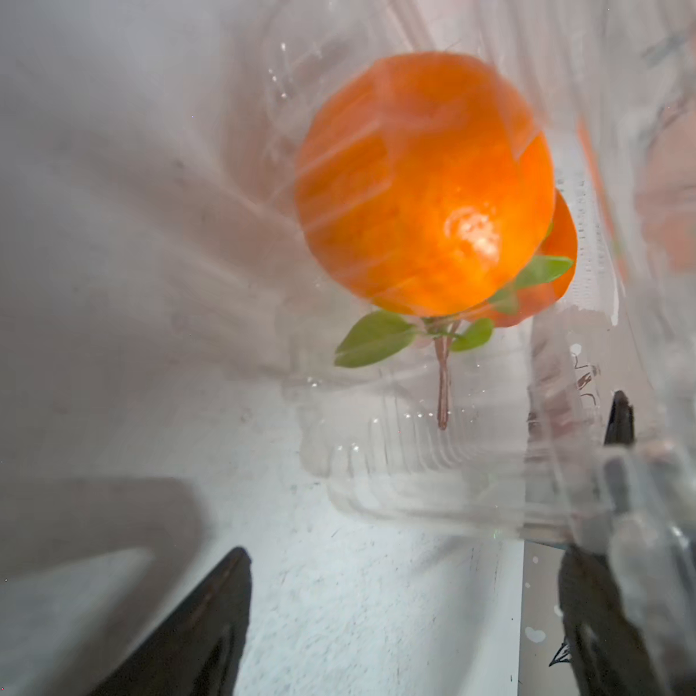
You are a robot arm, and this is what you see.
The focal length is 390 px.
How much further along its pointing direction must the tool tip go to reach the level of the large orange at [426, 189] in metres? Roughly is fine.
Answer:
0.03m.
In the tool frame, what's the up/down move from the current aim to the large orange at [426, 189] in metres? Roughly is fine.
Answer:
Up: 0.08m.
